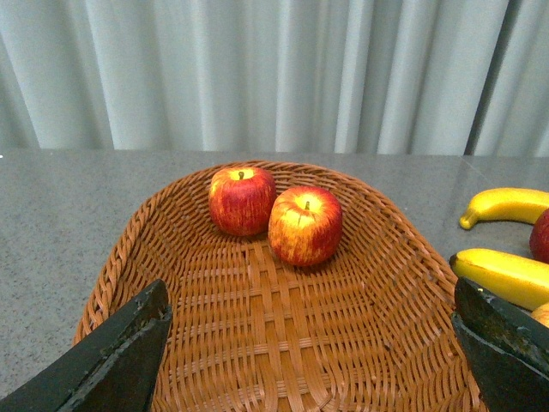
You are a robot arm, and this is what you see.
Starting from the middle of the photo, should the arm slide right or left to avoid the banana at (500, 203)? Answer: Left.
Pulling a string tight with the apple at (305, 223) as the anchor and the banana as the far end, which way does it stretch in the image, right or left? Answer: Right.
